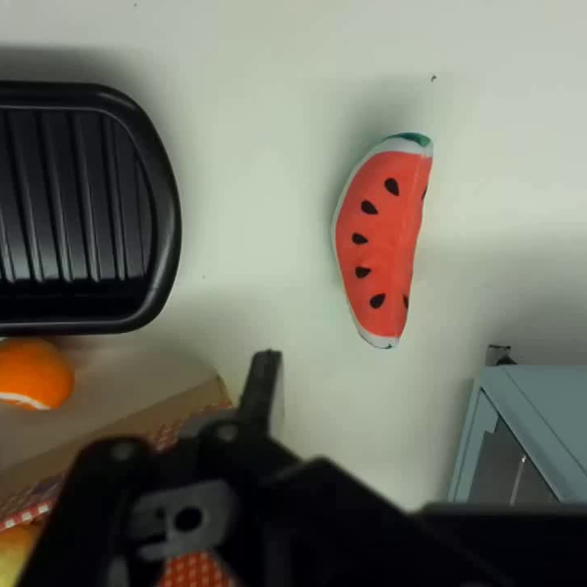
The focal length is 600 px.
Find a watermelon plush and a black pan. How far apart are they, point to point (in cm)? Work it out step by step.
Watermelon plush: at (380, 237), depth ~ 37.3 cm
Black pan: at (46, 213), depth ~ 37.3 cm
Gap in the image plane ~ 20.9 cm
Depth gap = 37.3 - 37.3 = 0.0 cm
Distance = sqrt(gap in the image plane**2 + depth gap**2) = sqrt(20.9**2 + 0.0**2) = 20.9 cm
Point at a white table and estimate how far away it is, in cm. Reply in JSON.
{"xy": [258, 98], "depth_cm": 36.8}
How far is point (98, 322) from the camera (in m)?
0.388
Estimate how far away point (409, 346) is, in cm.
46.1
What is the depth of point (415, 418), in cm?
49.1
